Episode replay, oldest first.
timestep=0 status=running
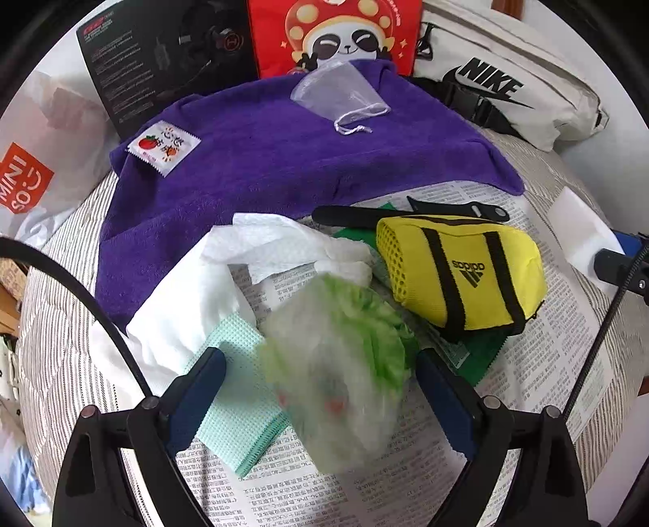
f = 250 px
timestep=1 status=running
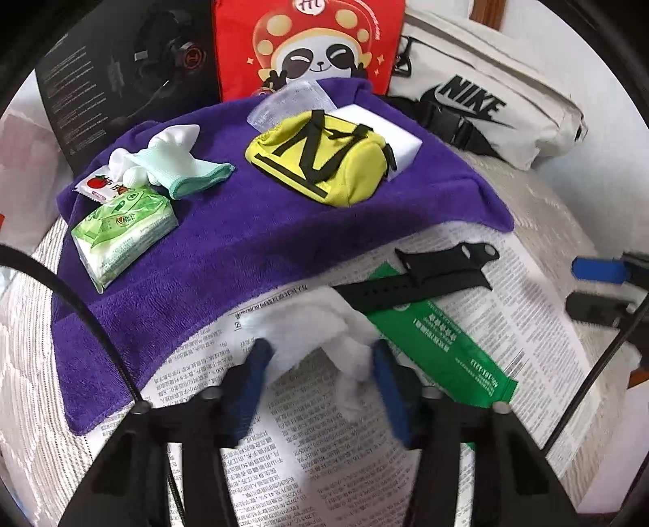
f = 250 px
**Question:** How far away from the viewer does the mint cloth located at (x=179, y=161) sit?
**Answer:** roughly 158 mm

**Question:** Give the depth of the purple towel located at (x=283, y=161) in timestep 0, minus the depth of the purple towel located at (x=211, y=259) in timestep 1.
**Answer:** 80 mm

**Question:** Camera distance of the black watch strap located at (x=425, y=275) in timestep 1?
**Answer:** roughly 151 mm

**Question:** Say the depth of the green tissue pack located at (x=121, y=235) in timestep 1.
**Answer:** roughly 124 mm

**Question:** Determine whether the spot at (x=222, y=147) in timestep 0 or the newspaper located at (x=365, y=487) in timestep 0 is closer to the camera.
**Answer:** the newspaper located at (x=365, y=487) in timestep 0

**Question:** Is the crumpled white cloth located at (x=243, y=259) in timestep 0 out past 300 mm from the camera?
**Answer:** no

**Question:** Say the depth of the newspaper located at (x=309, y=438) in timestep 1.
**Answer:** roughly 105 mm

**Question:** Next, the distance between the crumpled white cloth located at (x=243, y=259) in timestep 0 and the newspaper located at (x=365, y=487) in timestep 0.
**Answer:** roughly 135 mm

